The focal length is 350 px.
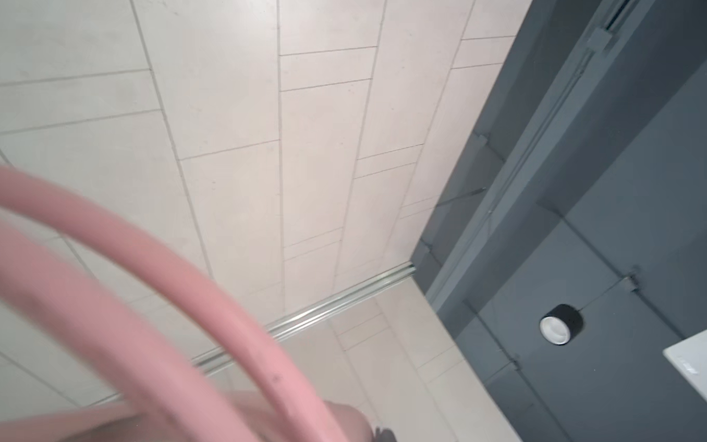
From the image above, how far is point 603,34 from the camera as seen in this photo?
5.665 feet

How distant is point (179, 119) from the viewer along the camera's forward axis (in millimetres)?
371

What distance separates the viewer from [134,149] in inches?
14.53

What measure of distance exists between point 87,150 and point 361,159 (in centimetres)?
34.0

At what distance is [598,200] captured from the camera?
2.251 m

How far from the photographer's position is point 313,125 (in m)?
0.461

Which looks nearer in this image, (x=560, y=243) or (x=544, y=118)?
(x=544, y=118)

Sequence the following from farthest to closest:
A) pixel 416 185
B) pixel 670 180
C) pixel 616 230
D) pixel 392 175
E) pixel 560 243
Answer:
pixel 560 243
pixel 616 230
pixel 670 180
pixel 416 185
pixel 392 175

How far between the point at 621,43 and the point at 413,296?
1.703 meters

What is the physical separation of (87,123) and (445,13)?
40.4cm

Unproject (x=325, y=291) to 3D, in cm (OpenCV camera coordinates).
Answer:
(-6.5, 15.6, 80.7)

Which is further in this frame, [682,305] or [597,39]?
[682,305]

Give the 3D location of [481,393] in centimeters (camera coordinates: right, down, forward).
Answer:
(29.8, 37.8, 78.1)

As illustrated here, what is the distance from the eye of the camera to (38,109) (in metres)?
0.306

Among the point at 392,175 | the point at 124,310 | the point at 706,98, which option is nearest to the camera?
the point at 124,310

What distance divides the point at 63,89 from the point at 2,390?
455 millimetres

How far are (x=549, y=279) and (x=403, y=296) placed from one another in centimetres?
233.8

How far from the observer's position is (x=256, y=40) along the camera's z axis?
35.7cm

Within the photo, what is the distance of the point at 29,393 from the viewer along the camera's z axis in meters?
0.529

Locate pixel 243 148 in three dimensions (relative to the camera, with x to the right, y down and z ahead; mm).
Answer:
(-133, -80, 434)

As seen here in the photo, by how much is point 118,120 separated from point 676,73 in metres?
2.389

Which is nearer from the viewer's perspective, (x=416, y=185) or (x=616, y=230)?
(x=416, y=185)

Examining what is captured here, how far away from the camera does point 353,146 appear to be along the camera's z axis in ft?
1.723
